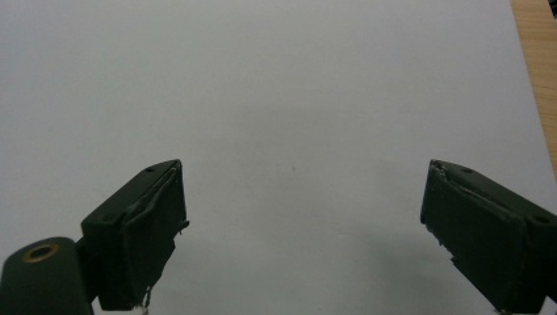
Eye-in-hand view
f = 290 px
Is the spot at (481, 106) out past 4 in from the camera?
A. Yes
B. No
A
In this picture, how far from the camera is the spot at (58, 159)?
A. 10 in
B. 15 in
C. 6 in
C
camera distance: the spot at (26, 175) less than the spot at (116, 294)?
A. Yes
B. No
B
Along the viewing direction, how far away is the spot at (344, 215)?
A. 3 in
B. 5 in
B
